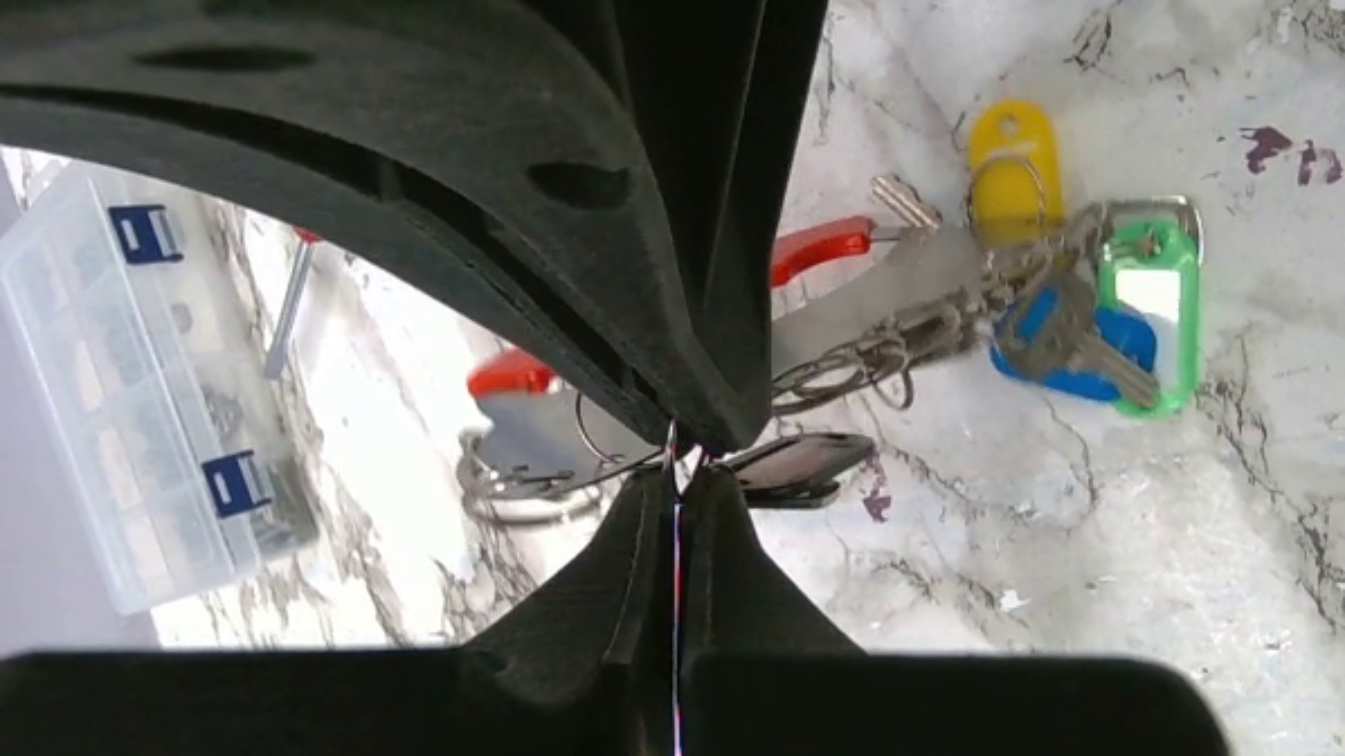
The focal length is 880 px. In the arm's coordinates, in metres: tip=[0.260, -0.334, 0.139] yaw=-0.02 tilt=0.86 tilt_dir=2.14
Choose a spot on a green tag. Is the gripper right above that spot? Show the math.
Green tag: at (1152, 259)
Where the gripper would land: (936, 382)
Offset right in the image ≈ 0.054 m
Offset up in the image ≈ 0.036 m
Image right, in the arm's axes = (cos(yaw), sin(yaw)) = (cos(-0.02), sin(-0.02)) = (1.000, -0.020)
Image up, in the arm's axes = (-sin(yaw), cos(yaw)) = (0.020, 1.000)
Move = offset right · image right + offset up · image up = 0.054 · (1.000, -0.020) + 0.036 · (0.020, 1.000) = (0.055, 0.035) m
New position = tip + move = (0.260, -0.334) + (0.055, 0.035) = (0.315, -0.299) m
Distance to move = √(0.055² + 0.035²) = 0.065 m
Lined up (within 0.02 m)? 0.065 ≥ 0.02, so no
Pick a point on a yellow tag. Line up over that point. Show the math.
Yellow tag: at (1017, 201)
Where the gripper would land: (936, 382)
Offset right in the image ≈ 0.021 m
Offset up in the image ≈ 0.049 m
Image right, in the arm's axes = (cos(yaw), sin(yaw)) = (cos(-0.02), sin(-0.02)) = (1.000, -0.020)
Image up, in the arm's axes = (-sin(yaw), cos(yaw)) = (0.020, 1.000)
Move = offset right · image right + offset up · image up = 0.021 · (1.000, -0.020) + 0.049 · (0.020, 1.000) = (0.022, 0.049) m
New position = tip + move = (0.260, -0.334) + (0.022, 0.049) = (0.282, -0.285) m
Distance to move = √(0.022² + 0.049²) = 0.054 m
Lined up already (within 0.02 m)? 0.054 ≥ 0.02, so no
